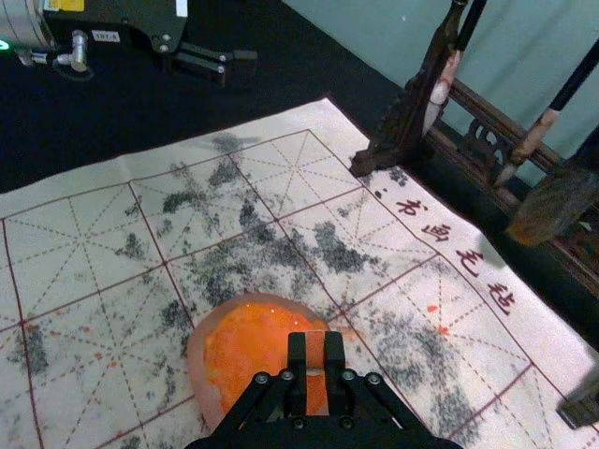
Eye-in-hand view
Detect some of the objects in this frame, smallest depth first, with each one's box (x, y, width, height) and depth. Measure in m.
calligraphy brush: [507, 125, 92, 121], 0.212 m
calligraphy brush: [494, 39, 105, 148], 0.234 m
orange paint plate: [188, 294, 140, 135], 0.238 m
white calligraphy felt mat: [0, 100, 599, 349], 0.276 m
calligraphy brush: [422, 0, 65, 136], 0.290 m

